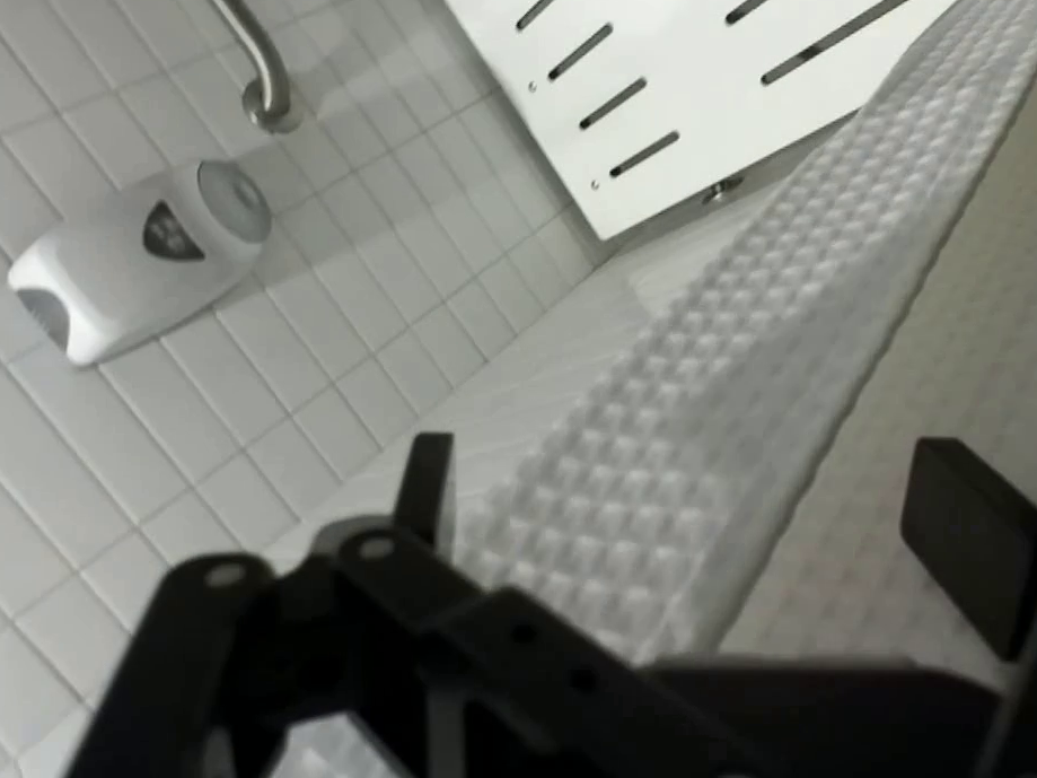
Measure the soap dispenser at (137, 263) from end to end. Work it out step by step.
Actual size ≈ 27.5 cm
Endpoints: (35, 317), (263, 197)
Apparent size = √((263 - 35)² + (317 - 197)²) = 258 px
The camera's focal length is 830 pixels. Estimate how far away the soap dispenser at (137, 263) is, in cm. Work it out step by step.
Depth = focal length · actual size / apparent size = 830 · 27.5 / 258 = 88.5 cm
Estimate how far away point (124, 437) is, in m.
0.929
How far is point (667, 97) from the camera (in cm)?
118.6
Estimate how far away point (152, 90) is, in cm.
104.3
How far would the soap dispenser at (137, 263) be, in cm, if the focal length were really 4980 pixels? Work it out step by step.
Depth = focal length · actual size / apparent size = 4980 · 27.5 / 258 = 530.8 cm
